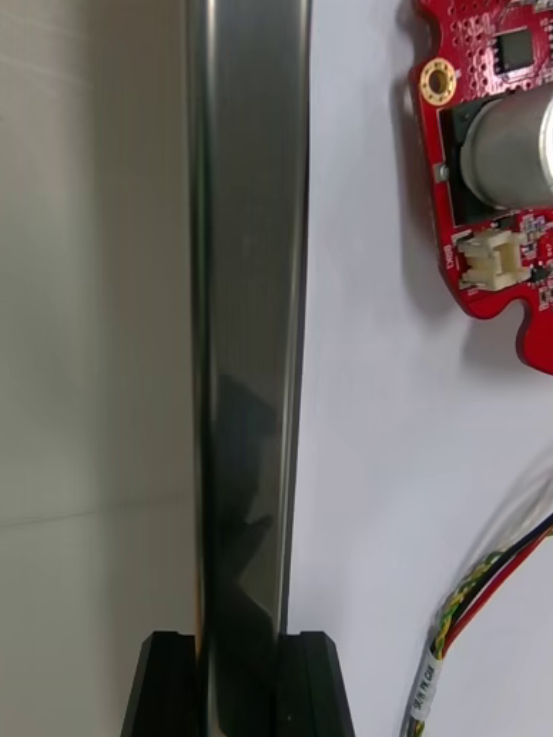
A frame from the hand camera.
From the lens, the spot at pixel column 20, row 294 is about 106 mm away.
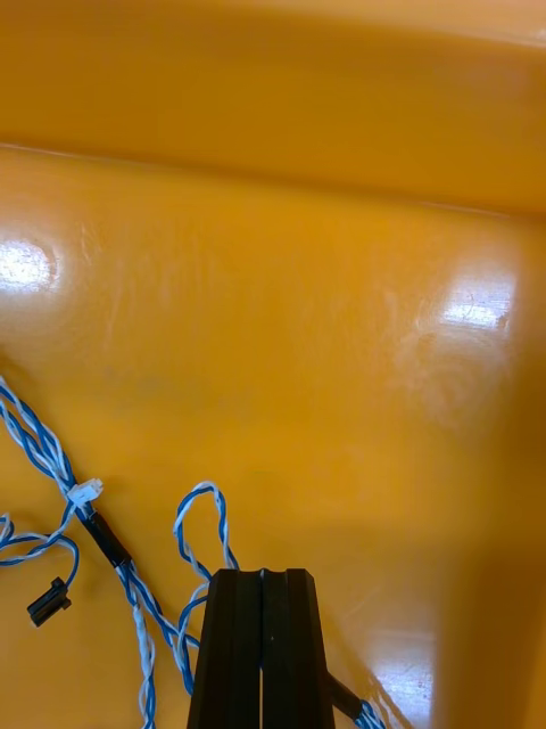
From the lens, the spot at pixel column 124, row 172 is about 126 mm away.
